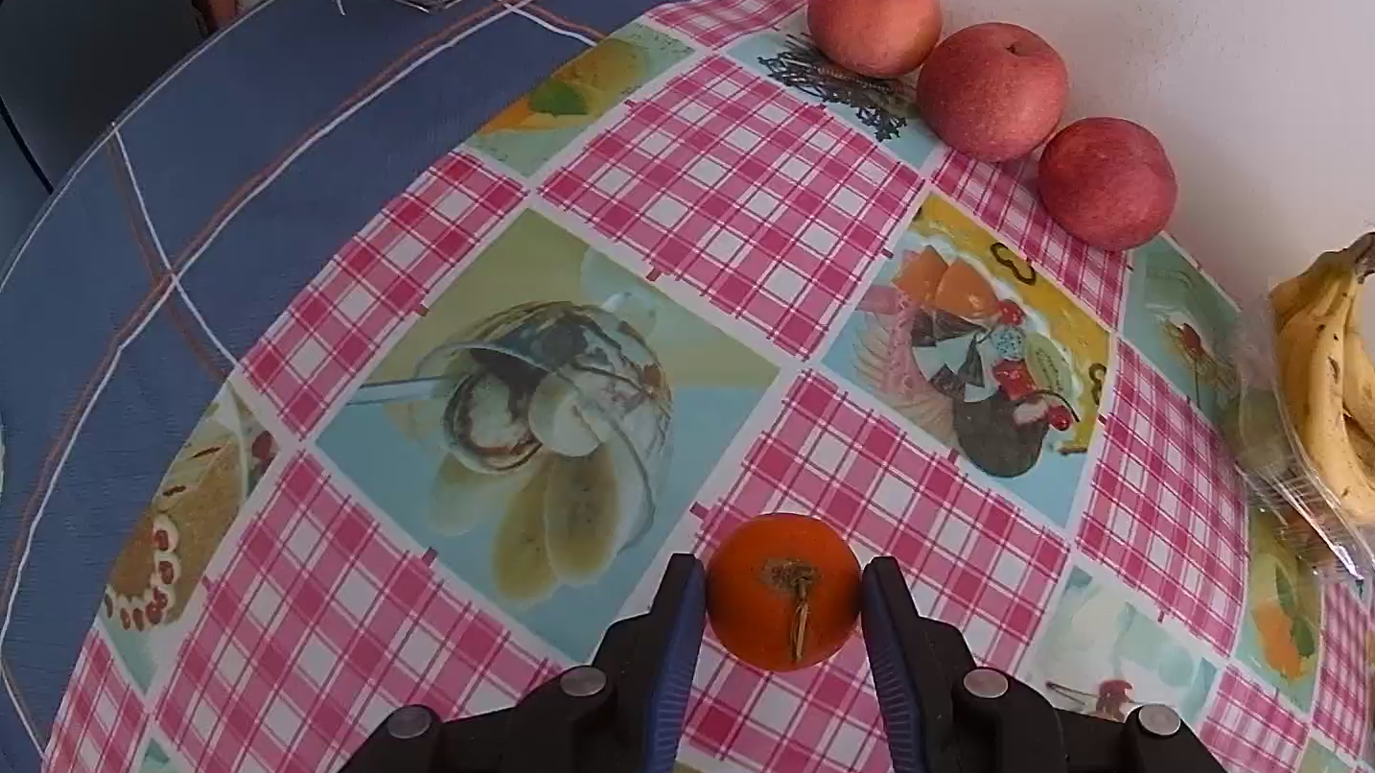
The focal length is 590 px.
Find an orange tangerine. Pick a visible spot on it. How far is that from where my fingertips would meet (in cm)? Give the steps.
Where the fingertips would meet: at (775, 568), depth ≈ 13.1 cm
Orange tangerine: at (783, 592), depth ≈ 12.0 cm
Ahead = object depth − fingertip depth = 12.0 − 13.1 = -1.1 cm
Right of the fingertips ≈ 0.2 cm
Down from the fingertips ≈ 0.2 cm
Distance = √(ahead² + right² + down²) = √((-1.1)² + 0.2² + 0.2²) = 1.1 cm
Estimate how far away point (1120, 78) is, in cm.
26.6
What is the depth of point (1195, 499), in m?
0.231
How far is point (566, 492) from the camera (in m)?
0.166
